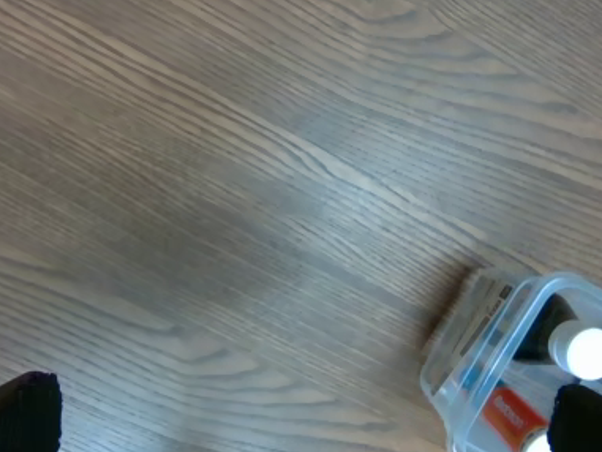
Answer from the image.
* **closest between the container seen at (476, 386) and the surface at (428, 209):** container seen at (476, 386)
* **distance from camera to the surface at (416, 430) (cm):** 40
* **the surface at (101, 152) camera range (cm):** 36
